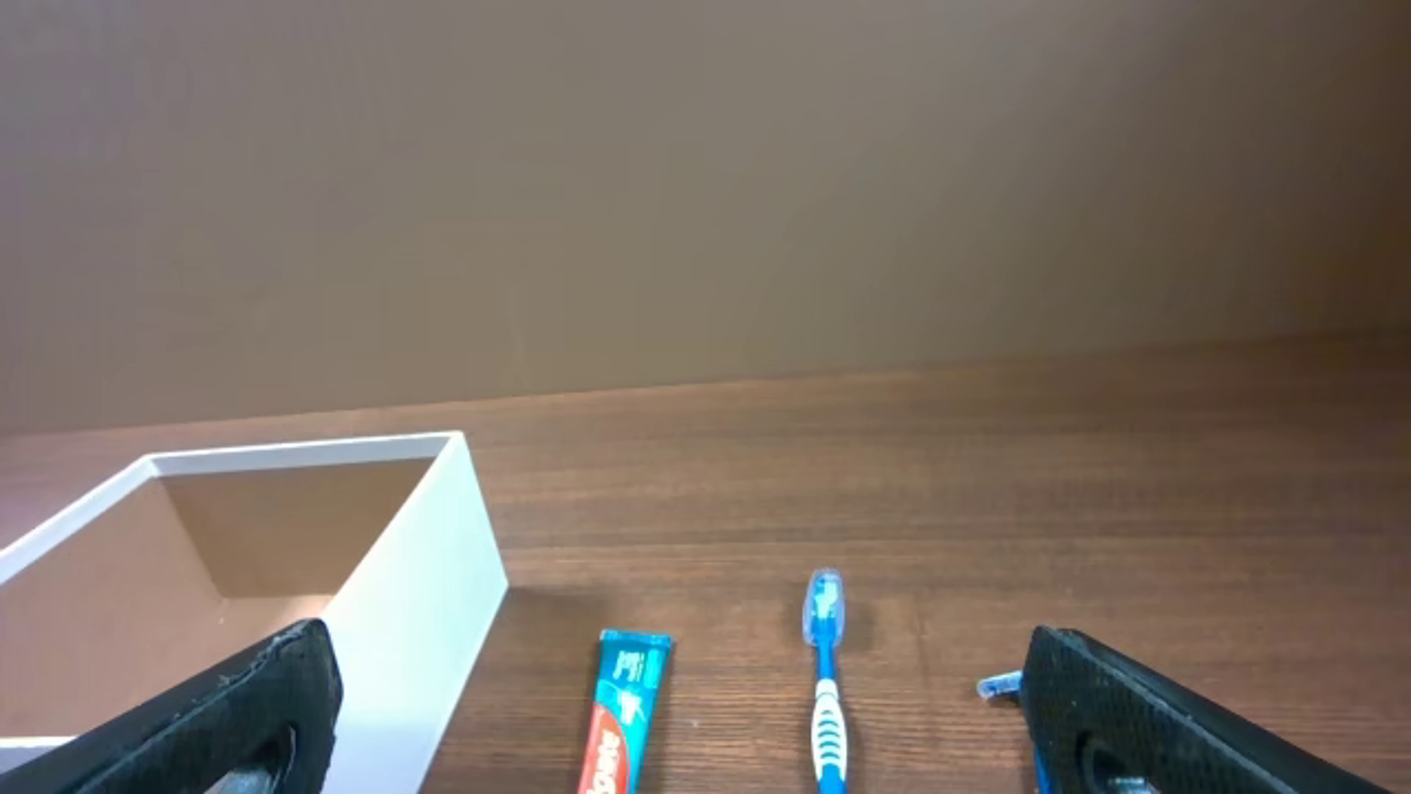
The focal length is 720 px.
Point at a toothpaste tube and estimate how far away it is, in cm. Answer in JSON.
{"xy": [633, 651], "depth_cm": 33.6}
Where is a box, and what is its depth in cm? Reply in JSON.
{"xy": [232, 541], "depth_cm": 39.9}
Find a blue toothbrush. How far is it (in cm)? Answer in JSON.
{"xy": [825, 585], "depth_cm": 34.4}
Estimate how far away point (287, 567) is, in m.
0.409
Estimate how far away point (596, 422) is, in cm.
58.6
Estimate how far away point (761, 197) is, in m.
0.555
